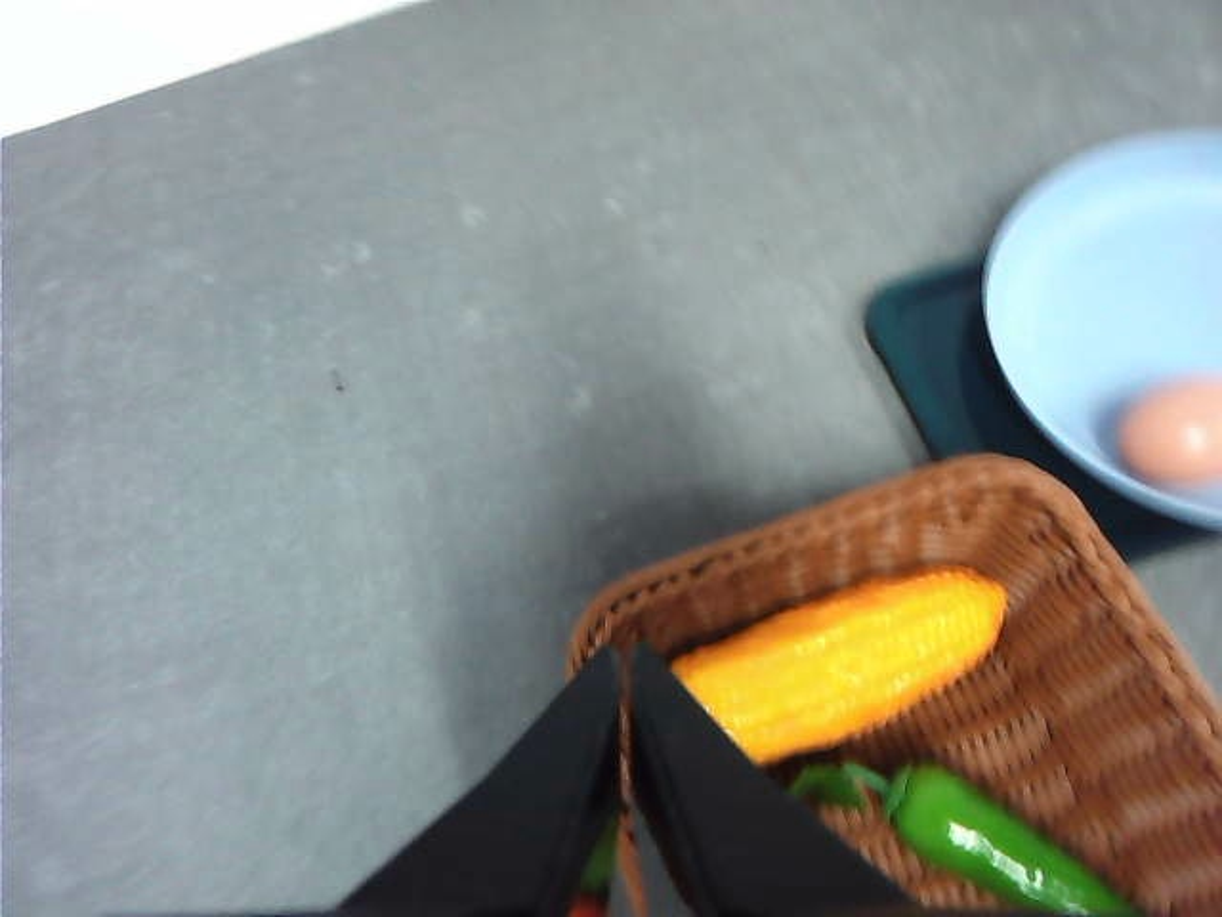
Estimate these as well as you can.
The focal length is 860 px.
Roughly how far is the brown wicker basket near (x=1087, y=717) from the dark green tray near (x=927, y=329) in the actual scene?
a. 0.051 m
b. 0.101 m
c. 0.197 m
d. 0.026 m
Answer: c
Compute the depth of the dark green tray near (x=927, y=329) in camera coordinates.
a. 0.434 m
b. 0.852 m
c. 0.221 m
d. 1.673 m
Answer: a
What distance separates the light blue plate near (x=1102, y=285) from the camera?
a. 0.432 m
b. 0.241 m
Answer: a
